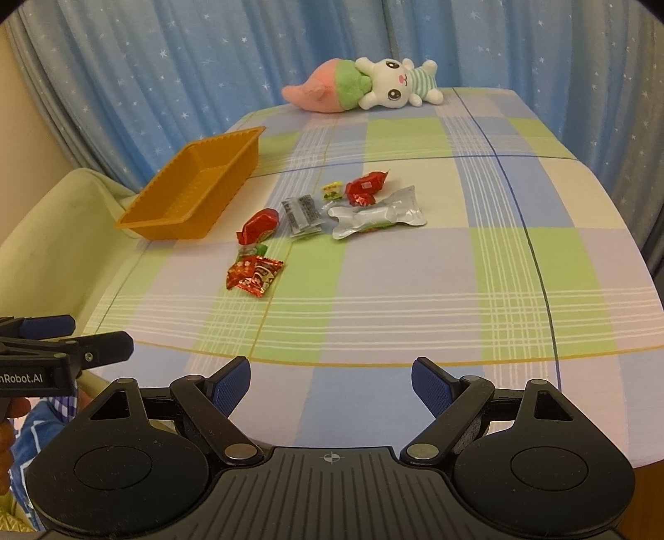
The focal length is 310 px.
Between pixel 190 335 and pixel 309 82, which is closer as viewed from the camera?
pixel 190 335

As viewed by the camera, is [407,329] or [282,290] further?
[282,290]

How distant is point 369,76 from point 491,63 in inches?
15.19

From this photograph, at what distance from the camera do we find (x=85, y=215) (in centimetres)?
100.2

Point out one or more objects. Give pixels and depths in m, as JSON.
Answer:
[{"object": "red packet", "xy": [258, 224], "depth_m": 0.394}, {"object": "empty orange tray", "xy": [166, 224], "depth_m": 0.396}, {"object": "silver pouch", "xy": [377, 214], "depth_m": 0.359}, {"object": "grey sachet", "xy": [302, 215], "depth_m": 0.390}]

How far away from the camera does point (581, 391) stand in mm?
191

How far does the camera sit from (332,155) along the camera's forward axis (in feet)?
1.71

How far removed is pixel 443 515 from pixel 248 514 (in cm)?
3.2

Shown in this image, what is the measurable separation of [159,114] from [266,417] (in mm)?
1251

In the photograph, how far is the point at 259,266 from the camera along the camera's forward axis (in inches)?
13.89

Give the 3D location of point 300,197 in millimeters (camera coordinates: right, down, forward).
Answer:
(-43, -126, 423)

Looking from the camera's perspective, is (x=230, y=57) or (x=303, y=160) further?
(x=230, y=57)

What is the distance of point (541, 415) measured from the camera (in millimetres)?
70

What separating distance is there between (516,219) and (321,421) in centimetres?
31.8

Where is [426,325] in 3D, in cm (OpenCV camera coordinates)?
(8.7, 3.5, 27.6)

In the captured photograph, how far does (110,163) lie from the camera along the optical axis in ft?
3.58

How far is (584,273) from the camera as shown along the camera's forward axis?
0.26 m

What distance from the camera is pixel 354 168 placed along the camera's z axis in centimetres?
47.4
